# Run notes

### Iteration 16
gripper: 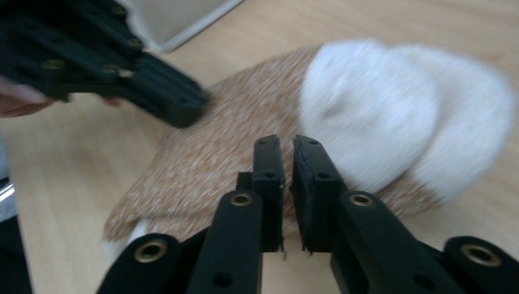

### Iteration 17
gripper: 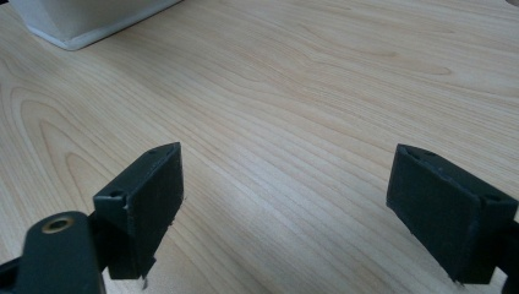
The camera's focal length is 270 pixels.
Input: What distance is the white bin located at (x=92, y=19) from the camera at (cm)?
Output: about 26.5 cm
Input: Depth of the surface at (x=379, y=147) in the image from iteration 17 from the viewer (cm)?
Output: about 15.6 cm
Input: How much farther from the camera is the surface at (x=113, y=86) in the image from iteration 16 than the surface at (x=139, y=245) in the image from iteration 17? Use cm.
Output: 6.4 cm
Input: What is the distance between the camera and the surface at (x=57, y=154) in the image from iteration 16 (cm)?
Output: about 24.2 cm
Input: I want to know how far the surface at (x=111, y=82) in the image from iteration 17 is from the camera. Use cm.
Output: about 22.2 cm
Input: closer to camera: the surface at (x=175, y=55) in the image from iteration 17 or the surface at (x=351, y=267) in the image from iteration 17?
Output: the surface at (x=351, y=267) in the image from iteration 17
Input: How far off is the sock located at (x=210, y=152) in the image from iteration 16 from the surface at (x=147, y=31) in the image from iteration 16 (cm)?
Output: about 21.5 cm
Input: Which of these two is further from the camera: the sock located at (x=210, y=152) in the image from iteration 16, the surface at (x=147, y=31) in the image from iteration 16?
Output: the surface at (x=147, y=31) in the image from iteration 16
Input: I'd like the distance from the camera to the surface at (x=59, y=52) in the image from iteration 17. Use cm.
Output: about 26.4 cm
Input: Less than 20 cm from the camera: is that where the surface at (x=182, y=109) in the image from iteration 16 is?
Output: yes
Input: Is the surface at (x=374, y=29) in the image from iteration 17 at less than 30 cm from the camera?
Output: yes
